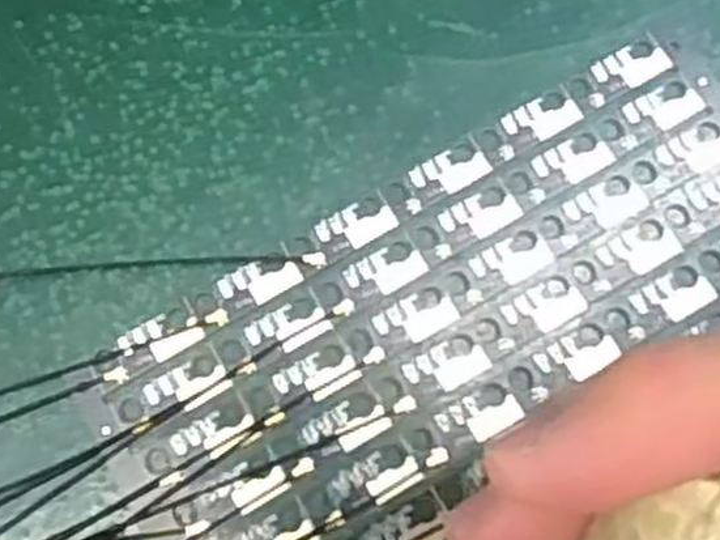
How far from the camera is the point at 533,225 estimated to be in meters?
0.18

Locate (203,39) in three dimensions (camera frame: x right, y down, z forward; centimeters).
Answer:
(-3.0, -4.4, 18.7)

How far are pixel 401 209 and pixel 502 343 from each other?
0.03m

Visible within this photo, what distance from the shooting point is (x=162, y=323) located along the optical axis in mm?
174

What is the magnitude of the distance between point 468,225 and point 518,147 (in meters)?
0.02

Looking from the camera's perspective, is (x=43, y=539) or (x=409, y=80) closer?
(x=43, y=539)

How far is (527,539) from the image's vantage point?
0.463 ft

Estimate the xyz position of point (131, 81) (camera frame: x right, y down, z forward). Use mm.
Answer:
(-43, -36, 184)

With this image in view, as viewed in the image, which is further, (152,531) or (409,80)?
(409,80)

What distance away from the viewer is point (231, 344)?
6.86 inches

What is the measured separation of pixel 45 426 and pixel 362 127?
7.8 centimetres

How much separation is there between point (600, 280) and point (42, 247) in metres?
0.10

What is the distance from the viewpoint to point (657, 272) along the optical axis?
0.602 ft

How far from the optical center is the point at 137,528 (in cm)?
16.7

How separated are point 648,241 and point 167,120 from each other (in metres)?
0.09

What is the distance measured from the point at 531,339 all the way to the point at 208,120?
0.229 ft

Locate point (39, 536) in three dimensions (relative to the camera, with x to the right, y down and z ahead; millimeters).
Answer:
(-53, 44, 165)

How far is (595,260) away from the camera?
183 mm

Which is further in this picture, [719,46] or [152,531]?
[719,46]

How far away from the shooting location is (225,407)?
17.2cm

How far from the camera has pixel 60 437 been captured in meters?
0.17
